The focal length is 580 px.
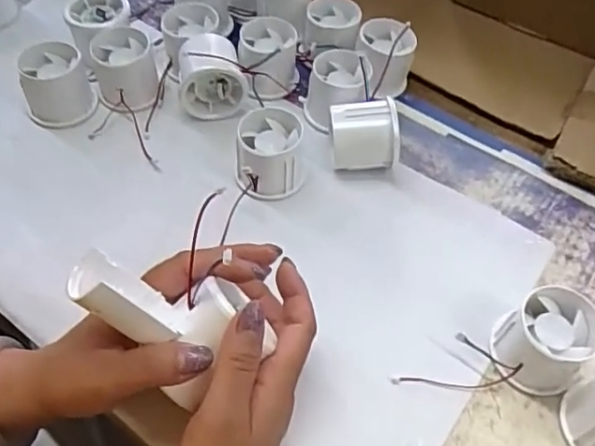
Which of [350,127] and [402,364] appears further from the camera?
[350,127]

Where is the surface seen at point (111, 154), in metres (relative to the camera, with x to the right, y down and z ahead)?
(-0.157, -0.058, 0.487)

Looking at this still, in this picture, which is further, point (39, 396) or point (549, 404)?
point (549, 404)

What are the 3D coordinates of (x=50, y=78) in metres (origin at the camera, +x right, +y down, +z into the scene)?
(-0.204, -0.120, 0.479)

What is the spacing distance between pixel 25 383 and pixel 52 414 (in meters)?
0.023

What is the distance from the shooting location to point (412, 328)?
39.9 centimetres

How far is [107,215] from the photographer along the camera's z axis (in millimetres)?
457

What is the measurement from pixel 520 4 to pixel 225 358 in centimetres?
58.7

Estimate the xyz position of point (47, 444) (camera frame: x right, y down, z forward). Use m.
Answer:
(-0.203, 0.180, 0.471)

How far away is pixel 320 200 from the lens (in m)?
0.469

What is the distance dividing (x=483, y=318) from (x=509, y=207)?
0.109m

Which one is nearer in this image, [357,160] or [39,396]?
[39,396]

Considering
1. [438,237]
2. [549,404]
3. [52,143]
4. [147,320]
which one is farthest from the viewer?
[52,143]

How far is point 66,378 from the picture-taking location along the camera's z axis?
1.005 feet

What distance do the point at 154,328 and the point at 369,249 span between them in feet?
0.647

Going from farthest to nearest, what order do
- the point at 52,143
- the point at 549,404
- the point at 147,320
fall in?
the point at 52,143, the point at 549,404, the point at 147,320

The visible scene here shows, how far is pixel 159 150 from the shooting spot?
482 mm

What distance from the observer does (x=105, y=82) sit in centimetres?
49.3

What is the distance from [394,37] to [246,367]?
1.154ft

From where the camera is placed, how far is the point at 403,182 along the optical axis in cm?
47.5

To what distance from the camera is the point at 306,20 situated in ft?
1.755

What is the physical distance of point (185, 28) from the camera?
517 millimetres

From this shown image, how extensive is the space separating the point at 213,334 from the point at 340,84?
266 millimetres
